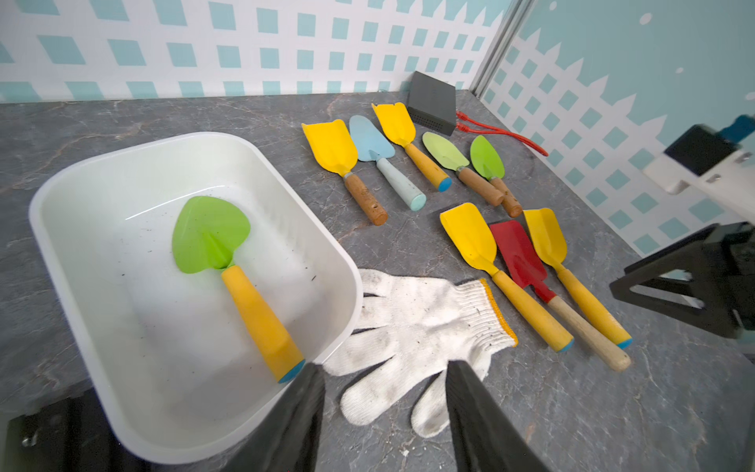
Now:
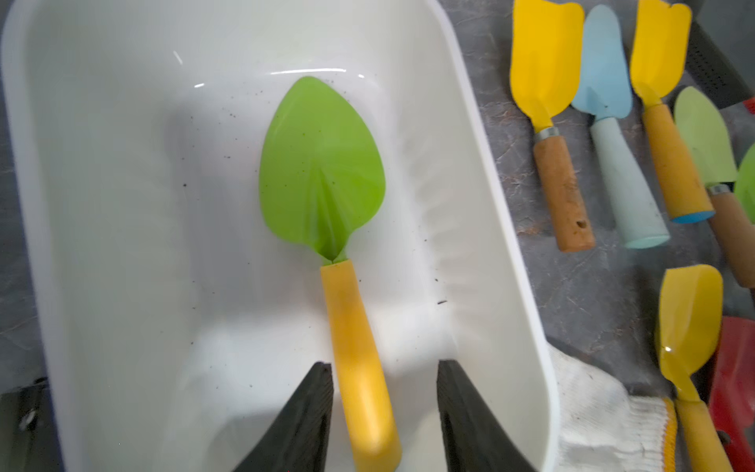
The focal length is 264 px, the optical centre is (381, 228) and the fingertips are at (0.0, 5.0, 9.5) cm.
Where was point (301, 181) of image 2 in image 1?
[198, 240]
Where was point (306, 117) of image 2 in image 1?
[194, 211]
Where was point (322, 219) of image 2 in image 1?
[215, 252]
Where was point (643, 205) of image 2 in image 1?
[406, 186]
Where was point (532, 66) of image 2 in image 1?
[330, 151]
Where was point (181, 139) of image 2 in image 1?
[116, 252]
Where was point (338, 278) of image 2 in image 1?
[232, 274]
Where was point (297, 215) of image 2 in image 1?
[201, 257]
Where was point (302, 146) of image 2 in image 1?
[196, 225]
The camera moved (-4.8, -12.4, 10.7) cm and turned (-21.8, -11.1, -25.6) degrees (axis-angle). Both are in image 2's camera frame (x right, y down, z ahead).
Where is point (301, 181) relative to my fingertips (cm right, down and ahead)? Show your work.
Same point in image 1: (198, 240)
Lens distortion: small
Corrected for the turn = (198, 240) rotated by (21.8, 11.1, 25.6) degrees = (284, 71)
Disparity in y = 71 − 181 = -110 px
Pixels from centre = 71 − 228 = -157 px
Depth = (focal length × move down − pixels from centre × move ahead) ÷ disparity = (264 × (-12.4) − (-157) × 10.7) ÷ (-110) = (-3273.6 − (-1679.9)) ÷ (-110) = -1593.7 ÷ (-110) = 14.5 cm
Right of the camera ≈ -4.4 cm
Down from the camera ≈ -2.4 cm
Offset = (right, down, depth) − fingertips = (-4.4, -2.4, 14.5) − (0.0, 5.0, 9.5) = (-4.4, -7.4, 5.0) cm
Would the fingertips close on that exact spot? no
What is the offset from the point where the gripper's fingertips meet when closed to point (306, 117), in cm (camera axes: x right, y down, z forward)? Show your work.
Same point in image 1: (194, 211)
Lens distortion: small
Corrected for the turn = (194, 211) rotated by (21.8, 11.1, 25.6) degrees = (288, 37)
Disparity in y = 37 − 117 = -80 px
Pixels from centre = 37 − 228 = -191 px
Depth = (focal length × move down − pixels from centre × move ahead) ÷ disparity = (264 × (-12.4) − (-191) × 10.7) ÷ (-80) = (-3273.6 − (-2043.7)) ÷ (-80) = -1229.9 ÷ (-80) = 15.4 cm
Right of the camera ≈ -4.4 cm
Down from the camera ≈ -6.1 cm
Offset = (right, down, depth) − fingertips = (-4.4, -6.1, 15.4) − (0.0, 5.0, 9.5) = (-4.4, -11.1, 5.9) cm
Would the fingertips close on that exact spot? no
